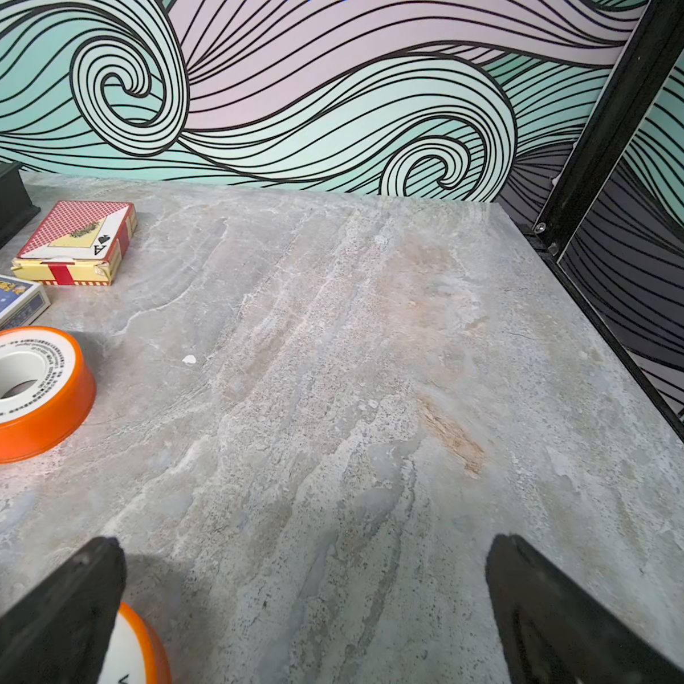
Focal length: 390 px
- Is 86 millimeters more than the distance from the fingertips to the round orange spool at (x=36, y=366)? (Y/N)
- N
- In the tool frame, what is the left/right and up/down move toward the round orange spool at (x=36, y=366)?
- left: 149 millimeters, down: 23 millimeters
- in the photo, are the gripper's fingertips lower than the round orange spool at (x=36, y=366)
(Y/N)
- Y
